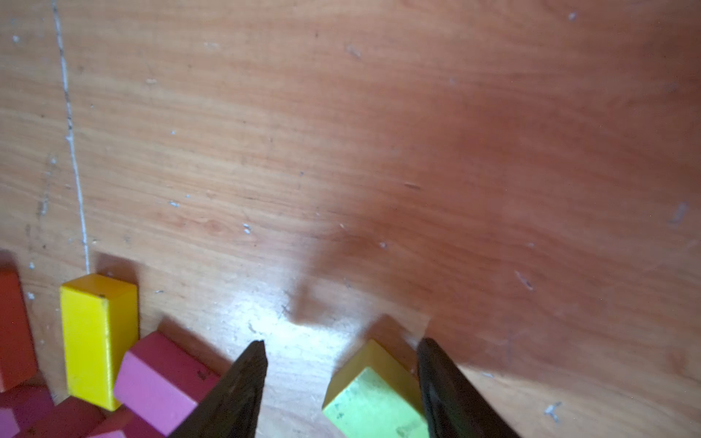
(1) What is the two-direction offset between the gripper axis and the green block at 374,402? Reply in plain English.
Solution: Shift it 0.4 inches right and 0.4 inches down.
